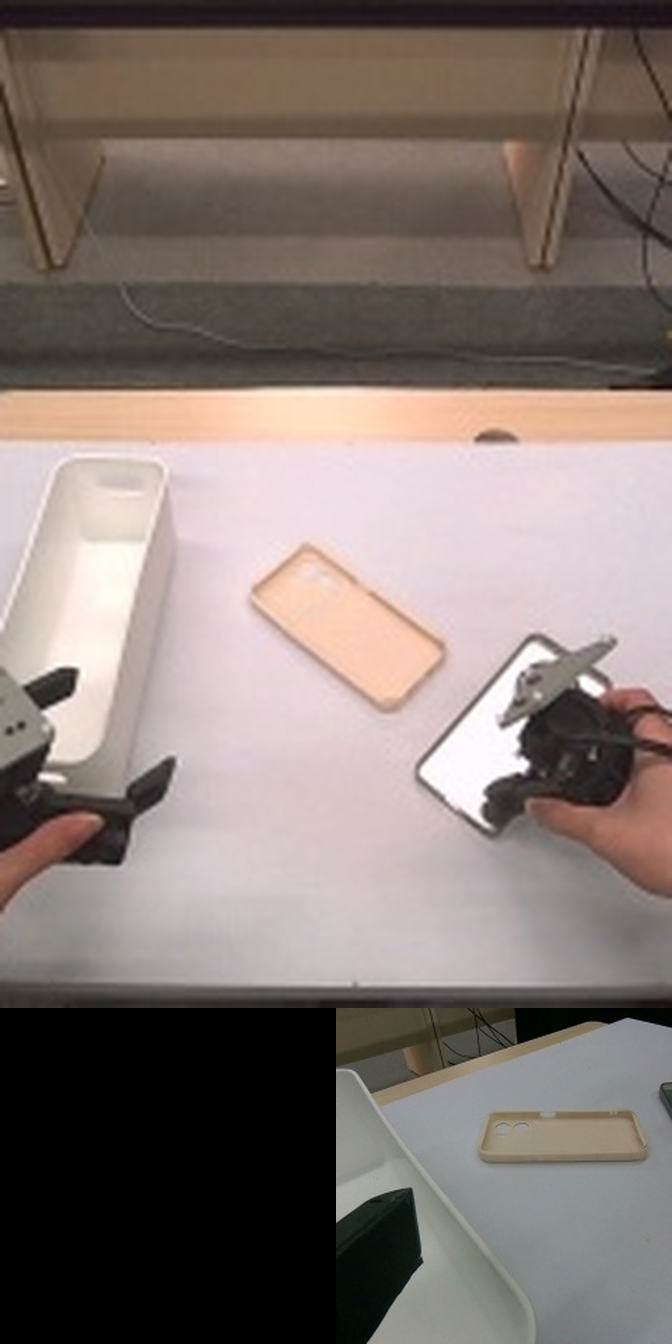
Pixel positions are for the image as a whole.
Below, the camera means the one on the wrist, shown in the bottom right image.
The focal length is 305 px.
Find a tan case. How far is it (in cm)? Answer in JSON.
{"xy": [563, 1134], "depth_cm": 33.4}
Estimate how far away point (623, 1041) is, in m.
0.544
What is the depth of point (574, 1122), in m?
0.351
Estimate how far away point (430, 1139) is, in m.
0.335
